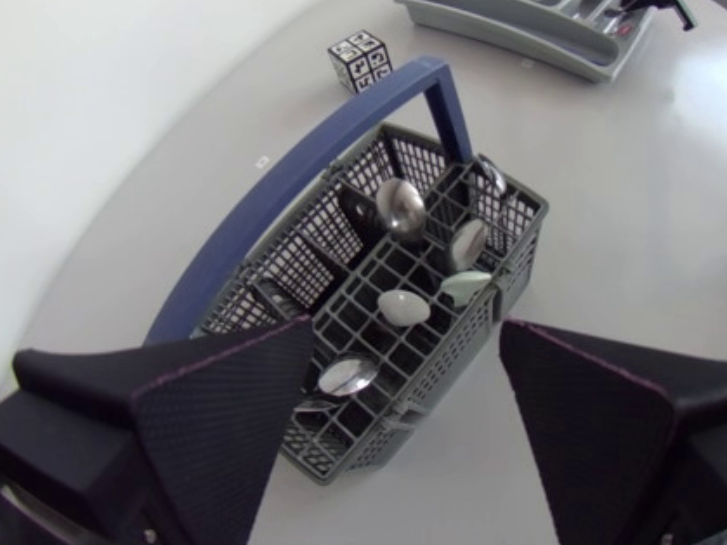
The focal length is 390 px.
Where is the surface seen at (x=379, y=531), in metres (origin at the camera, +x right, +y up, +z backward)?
(0.006, -0.216, -0.275)

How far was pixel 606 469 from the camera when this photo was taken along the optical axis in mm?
54

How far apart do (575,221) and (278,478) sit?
1.199 ft

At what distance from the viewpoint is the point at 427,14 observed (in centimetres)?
49.3

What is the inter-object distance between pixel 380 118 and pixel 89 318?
0.542m

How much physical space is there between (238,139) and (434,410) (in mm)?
450

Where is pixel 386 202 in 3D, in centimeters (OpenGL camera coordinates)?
(1.3, 4.2, -23.0)

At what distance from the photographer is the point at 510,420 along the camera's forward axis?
28.3cm

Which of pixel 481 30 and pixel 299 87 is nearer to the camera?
pixel 481 30

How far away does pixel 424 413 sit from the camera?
0.967ft

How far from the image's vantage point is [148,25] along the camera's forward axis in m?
0.485

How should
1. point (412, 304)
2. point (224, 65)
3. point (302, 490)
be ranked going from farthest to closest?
point (224, 65) > point (302, 490) > point (412, 304)

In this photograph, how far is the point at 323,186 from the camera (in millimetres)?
285

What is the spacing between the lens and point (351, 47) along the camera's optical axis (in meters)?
0.455

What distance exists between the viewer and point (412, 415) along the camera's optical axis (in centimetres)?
26.6

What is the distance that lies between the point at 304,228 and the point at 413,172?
103 millimetres

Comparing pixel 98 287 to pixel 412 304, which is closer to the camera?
pixel 412 304

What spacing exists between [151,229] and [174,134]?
8.03 inches

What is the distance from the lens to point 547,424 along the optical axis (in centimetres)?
7.7

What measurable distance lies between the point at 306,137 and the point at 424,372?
0.133 metres

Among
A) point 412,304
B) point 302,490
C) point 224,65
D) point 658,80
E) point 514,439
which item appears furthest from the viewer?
point 224,65

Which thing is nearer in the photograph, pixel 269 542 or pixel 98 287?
pixel 269 542

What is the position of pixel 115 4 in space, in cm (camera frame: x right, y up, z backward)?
(-41.1, 39.7, -41.9)
